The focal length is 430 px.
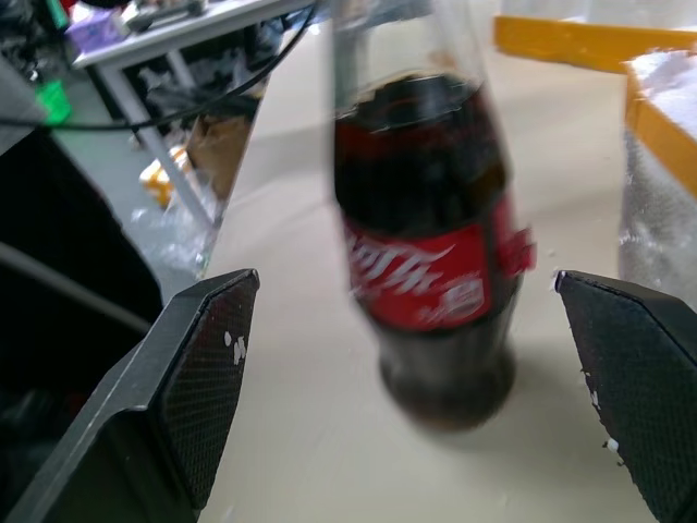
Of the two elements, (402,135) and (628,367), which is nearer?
(628,367)

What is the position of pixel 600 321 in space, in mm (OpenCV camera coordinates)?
(51, 12, 85)

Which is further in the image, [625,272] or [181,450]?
[625,272]

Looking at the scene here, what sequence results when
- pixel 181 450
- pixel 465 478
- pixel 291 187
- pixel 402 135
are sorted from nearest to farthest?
1. pixel 181 450
2. pixel 402 135
3. pixel 465 478
4. pixel 291 187

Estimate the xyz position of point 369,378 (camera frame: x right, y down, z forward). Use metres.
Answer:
(0.012, 0.052, 0.189)

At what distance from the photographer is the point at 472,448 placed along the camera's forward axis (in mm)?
159

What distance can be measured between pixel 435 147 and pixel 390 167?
12 mm

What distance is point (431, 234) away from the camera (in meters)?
0.112

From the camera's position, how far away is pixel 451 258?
11.6 cm

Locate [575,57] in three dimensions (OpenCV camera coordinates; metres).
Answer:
(0.193, -0.169, 0.353)

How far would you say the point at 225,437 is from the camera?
78mm

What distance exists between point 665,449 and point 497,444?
3.88 inches

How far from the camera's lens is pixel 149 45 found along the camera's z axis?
0.965m

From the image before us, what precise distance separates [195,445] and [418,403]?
4.91 inches

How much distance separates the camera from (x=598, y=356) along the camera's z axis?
0.087 meters

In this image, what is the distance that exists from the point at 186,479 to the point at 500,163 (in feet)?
0.327

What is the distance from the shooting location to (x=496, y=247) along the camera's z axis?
119 millimetres

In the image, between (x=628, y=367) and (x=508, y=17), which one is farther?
(x=508, y=17)

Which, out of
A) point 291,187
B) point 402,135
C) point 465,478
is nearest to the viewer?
point 402,135

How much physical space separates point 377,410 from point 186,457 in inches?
4.91

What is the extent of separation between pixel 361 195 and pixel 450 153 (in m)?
0.026

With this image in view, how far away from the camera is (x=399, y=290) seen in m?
0.126

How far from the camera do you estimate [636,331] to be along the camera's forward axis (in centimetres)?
7.4
